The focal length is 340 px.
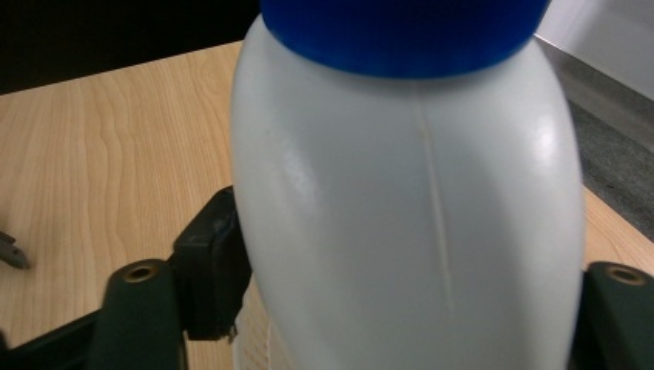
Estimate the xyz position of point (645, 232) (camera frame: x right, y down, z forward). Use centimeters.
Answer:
(89.2, 13.3, 93.2)

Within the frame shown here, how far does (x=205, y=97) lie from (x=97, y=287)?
8.79 inches

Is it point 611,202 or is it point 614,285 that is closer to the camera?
point 614,285

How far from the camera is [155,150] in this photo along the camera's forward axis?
1.077 feet

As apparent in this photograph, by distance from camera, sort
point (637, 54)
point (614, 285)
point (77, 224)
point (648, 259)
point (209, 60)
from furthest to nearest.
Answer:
1. point (637, 54)
2. point (209, 60)
3. point (77, 224)
4. point (648, 259)
5. point (614, 285)

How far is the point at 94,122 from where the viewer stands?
0.36 m

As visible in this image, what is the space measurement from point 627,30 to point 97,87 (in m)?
1.61

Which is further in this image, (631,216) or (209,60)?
(631,216)

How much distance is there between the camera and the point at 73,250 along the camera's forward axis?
0.26 meters

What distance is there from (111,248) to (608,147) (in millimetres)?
1441

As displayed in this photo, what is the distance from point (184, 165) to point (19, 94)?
0.26 meters

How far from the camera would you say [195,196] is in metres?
0.29

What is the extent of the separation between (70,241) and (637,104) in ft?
5.65

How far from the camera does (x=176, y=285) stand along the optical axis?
69 millimetres

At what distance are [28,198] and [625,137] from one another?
5.167ft

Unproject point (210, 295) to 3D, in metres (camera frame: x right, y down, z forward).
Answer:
(-0.024, 0.023, 0.070)

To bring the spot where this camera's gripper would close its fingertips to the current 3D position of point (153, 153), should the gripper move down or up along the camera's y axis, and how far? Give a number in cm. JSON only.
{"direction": "up", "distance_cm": 3.7}

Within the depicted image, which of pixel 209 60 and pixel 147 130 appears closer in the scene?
pixel 147 130

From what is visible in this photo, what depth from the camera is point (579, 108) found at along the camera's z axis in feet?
4.14

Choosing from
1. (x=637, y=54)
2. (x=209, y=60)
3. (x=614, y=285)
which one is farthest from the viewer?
(x=637, y=54)

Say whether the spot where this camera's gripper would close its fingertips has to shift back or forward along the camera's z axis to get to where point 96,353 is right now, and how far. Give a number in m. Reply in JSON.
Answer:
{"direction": "back", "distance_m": 0.063}

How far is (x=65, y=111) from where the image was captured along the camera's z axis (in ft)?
1.22

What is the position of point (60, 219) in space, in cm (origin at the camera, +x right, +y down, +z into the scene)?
(-22.3, 3.0, 27.9)

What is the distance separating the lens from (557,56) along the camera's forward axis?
146.5 centimetres

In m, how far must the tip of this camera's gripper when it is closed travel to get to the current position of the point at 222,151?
0.24

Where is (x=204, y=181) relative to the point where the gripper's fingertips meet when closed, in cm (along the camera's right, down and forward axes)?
(-11.8, -1.0, 18.9)

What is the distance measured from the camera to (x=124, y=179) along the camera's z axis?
305 millimetres
